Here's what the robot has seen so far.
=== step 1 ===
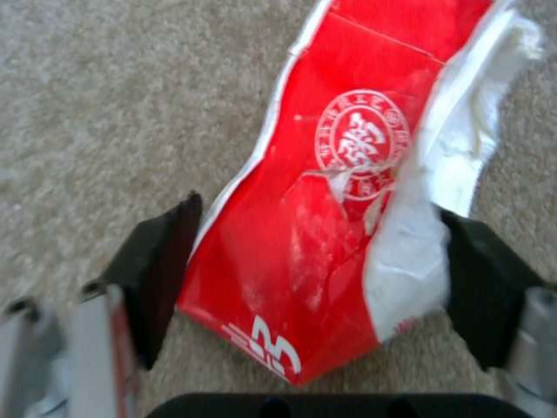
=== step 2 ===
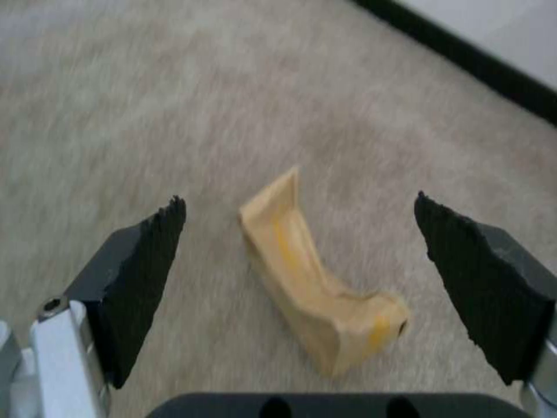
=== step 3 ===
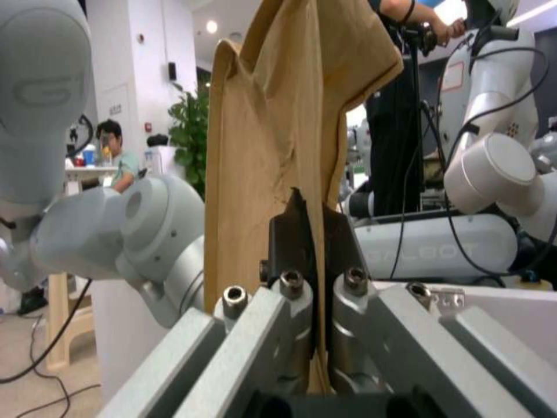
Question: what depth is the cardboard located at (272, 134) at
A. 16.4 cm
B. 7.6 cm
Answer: A

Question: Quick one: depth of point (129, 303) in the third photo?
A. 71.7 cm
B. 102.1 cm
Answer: A

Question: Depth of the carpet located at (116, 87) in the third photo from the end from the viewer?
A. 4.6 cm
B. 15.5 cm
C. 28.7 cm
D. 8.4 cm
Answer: B

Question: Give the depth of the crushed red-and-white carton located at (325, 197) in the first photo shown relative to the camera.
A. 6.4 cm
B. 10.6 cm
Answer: B

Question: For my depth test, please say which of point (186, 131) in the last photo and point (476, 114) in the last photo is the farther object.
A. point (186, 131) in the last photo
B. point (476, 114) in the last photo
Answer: A

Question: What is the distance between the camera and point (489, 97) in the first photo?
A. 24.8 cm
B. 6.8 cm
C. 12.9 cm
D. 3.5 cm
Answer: C

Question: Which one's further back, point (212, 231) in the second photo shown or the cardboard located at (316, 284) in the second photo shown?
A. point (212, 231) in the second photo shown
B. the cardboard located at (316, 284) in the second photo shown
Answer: A

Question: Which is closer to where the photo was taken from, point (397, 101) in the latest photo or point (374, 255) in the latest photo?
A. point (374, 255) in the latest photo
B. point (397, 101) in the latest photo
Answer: A

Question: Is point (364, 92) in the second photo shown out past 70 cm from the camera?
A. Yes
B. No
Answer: B

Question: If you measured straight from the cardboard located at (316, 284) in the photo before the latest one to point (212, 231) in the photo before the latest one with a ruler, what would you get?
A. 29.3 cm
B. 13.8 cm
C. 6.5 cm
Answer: B

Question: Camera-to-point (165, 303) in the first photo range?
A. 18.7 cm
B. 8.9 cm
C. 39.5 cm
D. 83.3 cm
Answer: B

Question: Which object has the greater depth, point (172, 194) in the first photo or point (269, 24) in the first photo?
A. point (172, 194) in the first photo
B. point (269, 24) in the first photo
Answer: B

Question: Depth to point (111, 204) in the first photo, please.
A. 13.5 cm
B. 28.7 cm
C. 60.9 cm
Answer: A

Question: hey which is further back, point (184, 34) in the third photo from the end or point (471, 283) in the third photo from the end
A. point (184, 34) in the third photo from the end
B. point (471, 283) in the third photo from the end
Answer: A

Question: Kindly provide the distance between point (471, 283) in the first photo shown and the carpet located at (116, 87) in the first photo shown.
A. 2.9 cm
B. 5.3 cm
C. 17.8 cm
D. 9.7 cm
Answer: C

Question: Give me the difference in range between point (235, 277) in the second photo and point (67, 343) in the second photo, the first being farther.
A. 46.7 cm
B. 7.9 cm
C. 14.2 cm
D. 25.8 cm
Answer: D

